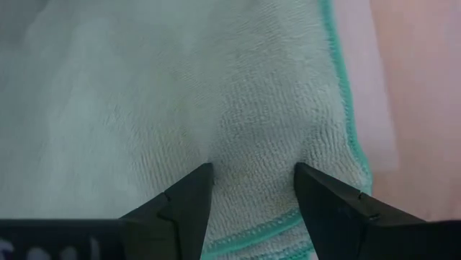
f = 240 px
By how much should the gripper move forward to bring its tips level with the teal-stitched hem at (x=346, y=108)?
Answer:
The gripper's remaining advance to be level with the teal-stitched hem at (x=346, y=108) is 10 mm.
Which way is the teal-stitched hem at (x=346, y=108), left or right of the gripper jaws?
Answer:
The teal-stitched hem at (x=346, y=108) lies to the gripper's right.
